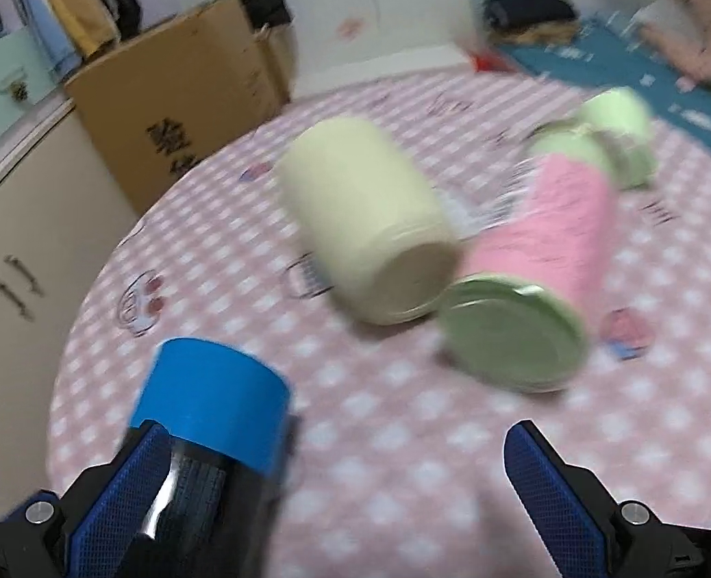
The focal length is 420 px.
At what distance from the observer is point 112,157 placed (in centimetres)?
99.6

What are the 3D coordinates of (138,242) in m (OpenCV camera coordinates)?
(-0.203, -0.045, 0.356)

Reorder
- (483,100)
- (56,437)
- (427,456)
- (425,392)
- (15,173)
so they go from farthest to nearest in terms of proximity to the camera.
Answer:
(15,173) → (483,100) → (56,437) → (425,392) → (427,456)

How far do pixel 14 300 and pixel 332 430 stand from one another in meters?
0.827

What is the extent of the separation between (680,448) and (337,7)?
1.690 metres

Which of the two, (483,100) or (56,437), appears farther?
(483,100)

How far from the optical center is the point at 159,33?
757 millimetres

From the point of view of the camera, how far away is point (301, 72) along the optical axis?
1.542m

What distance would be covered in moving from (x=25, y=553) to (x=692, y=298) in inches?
11.37

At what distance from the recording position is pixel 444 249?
0.608ft

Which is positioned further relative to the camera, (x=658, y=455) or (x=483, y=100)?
(x=483, y=100)

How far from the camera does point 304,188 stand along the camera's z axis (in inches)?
8.70

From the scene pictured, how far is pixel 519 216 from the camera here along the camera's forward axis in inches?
6.34

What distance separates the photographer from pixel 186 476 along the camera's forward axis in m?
0.124

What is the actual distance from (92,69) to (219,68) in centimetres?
33.9

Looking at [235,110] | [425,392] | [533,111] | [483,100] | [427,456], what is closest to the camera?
[427,456]

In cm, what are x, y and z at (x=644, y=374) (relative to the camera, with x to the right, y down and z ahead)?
(14.1, 4.0, 16.7)

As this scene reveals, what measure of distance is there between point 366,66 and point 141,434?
1.621 m

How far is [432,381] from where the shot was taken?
0.197 meters

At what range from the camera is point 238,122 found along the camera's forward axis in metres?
0.973

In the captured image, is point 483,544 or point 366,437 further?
point 366,437

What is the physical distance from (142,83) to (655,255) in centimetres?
106.2

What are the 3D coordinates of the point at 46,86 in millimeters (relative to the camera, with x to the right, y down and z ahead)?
(-872, -594, 857)
